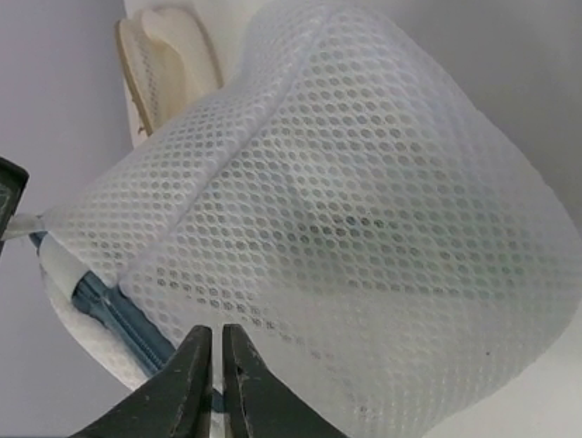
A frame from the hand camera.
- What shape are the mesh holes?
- The mesh holes are small and roundish.
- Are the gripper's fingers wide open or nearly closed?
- Nearly closed
- Determine the distance from pixel (464, 126) to the blue zip strip at (111, 316).
- 121 millimeters.
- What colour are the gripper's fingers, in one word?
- Black
